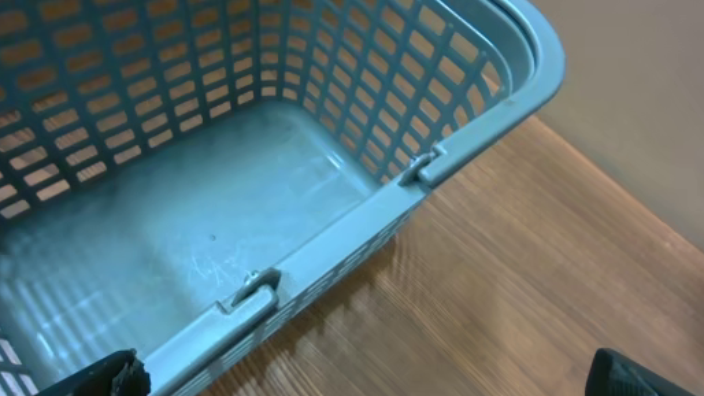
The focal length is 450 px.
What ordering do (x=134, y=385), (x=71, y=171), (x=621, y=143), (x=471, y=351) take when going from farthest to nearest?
1. (x=621, y=143)
2. (x=471, y=351)
3. (x=71, y=171)
4. (x=134, y=385)

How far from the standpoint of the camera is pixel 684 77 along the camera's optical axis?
20.52 inches

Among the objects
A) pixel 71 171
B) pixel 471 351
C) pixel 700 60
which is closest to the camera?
pixel 71 171

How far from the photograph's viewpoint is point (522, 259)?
53.8cm

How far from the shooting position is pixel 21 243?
1.363ft

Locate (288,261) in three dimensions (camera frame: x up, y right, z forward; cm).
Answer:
(-2.7, -2.7, 18.9)

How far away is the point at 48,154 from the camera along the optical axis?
39.5 cm

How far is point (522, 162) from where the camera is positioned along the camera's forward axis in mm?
623

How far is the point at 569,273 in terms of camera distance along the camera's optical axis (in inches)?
21.20

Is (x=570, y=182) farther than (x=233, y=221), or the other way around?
(x=570, y=182)

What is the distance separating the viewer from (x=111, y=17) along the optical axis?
354mm

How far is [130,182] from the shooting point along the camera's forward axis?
1.517ft

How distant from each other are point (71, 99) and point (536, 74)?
0.361 metres

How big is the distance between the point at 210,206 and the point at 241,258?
0.068 meters

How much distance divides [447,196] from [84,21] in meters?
0.415

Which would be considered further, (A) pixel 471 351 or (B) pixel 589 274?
(B) pixel 589 274

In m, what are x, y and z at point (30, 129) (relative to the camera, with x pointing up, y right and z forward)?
(0.055, -0.261, 0.369)

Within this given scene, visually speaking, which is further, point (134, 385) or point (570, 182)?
point (570, 182)

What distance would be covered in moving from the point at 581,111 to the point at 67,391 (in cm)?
69.6

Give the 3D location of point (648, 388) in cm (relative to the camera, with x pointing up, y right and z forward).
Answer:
(-3.2, 5.0, 7.1)

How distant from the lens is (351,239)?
200mm

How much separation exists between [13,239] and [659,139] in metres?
0.748

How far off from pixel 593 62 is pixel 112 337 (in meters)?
0.645
